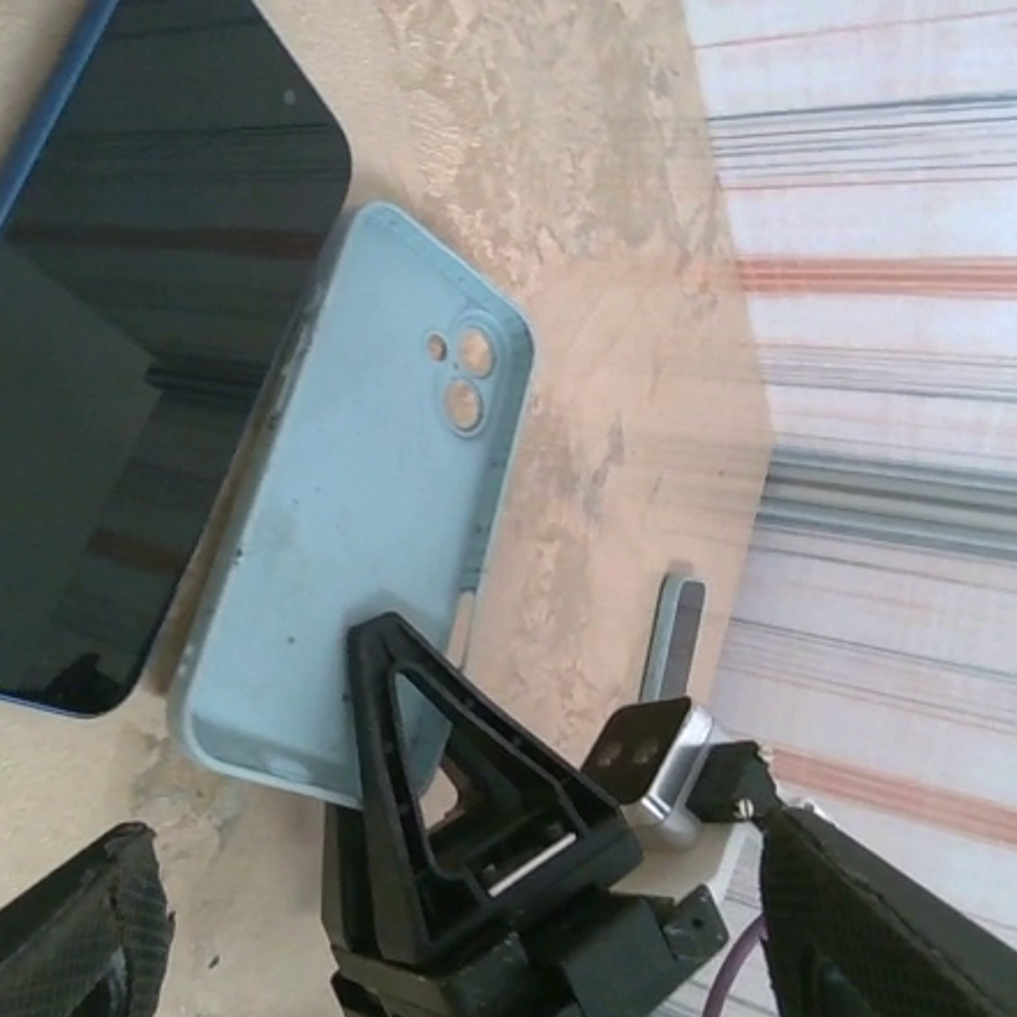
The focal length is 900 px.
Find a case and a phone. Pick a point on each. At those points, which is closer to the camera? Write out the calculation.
Case: at (375, 486), depth ≈ 23.5 cm
Phone: at (63, 347), depth ≈ 16.5 cm
Depths: 16.5 < 23.5
Closer: phone
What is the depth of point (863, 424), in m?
0.737
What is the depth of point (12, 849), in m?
0.182
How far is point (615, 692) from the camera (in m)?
0.521
